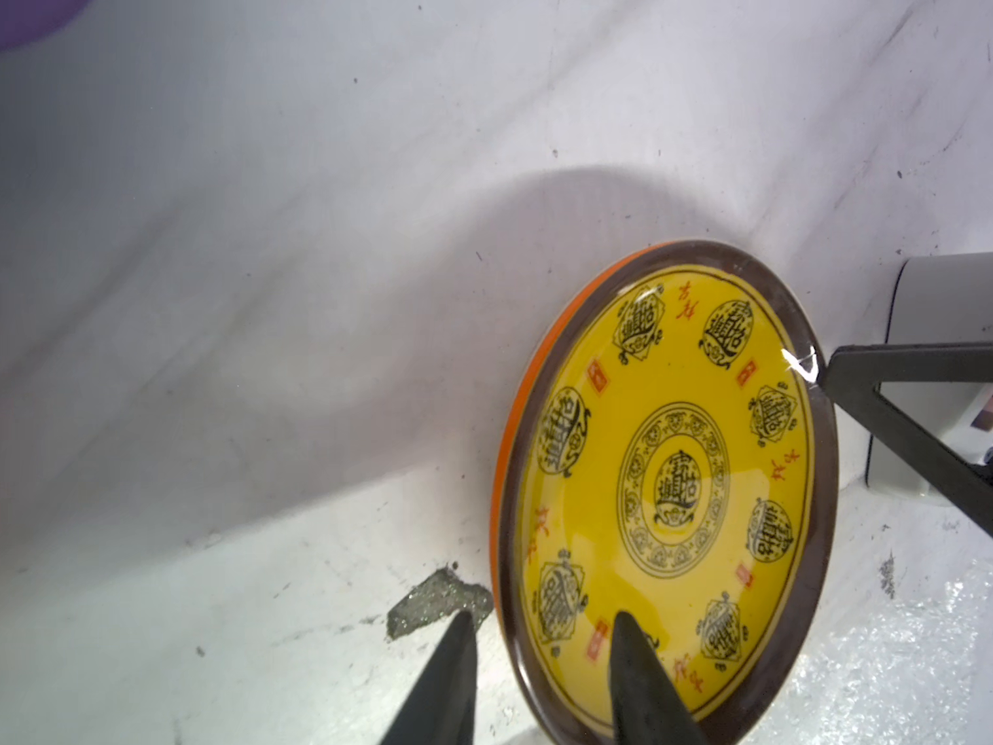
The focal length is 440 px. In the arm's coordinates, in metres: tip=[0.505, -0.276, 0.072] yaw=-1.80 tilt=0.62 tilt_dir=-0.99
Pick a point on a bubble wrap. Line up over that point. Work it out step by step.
Bubble wrap: at (863, 721)
Going straight down, the gripper lands at: (522, 597)
Offset right in the picture ≈ 0.217 m
Offset up in the picture ≈ -0.127 m
Picture right, in the arm's axes = (cos(yaw), sin(yaw)) = (cos(-1.80), sin(-1.80)) = (-0.227, -0.974)
Picture up, in the arm's axes = (-sin(yaw), cos(yaw)) = (0.974, -0.227)
Move = offset right × picture right + offset up × picture up = 0.217 × (-0.227, -0.974) + (-0.127) × (0.974, -0.227) = (-0.173, -0.183) m
Goal = tip + move = (0.505, -0.276) + (-0.173, -0.183) = (0.332, -0.459) m
Distance to move = √((-0.173)² + (-0.183)²) = 0.252 m
Lined up before the move (within 0.02 m)? 0.252 ≥ 0.02, so no
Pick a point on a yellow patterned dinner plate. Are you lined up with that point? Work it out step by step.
Yellow patterned dinner plate: at (666, 478)
Going straight down, the gripper lands at: (522, 597)
Offset right in the picture ≈ 0.059 m
Offset up in the picture ≈ 0.019 m
Picture right, in the arm's axes = (cos(yaw), sin(yaw)) = (cos(-1.80), sin(-1.80)) = (-0.227, -0.974)
Picture up, in the arm's axes = (-sin(yaw), cos(yaw)) = (0.974, -0.227)
Move = offset right × picture right + offset up × picture up = 0.059 × (-0.227, -0.974) + 0.019 × (0.974, -0.227) = (0.005, -0.062) m
Goal = tip + move = (0.505, -0.276) + (0.005, -0.062) = (0.510, -0.338) m
Distance to move = √(0.005² + (-0.062)²) = 0.062 m
Lined up (within 0.02 m)? 0.062 ≥ 0.02, so no
